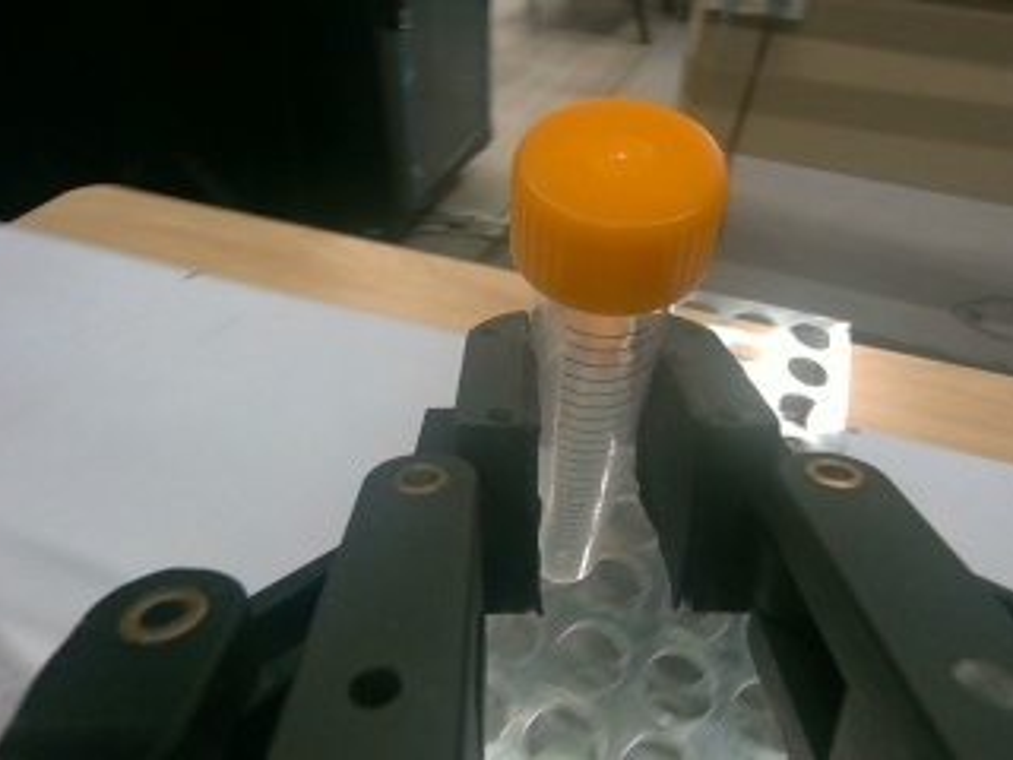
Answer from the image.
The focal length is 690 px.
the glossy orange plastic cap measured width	17 mm.
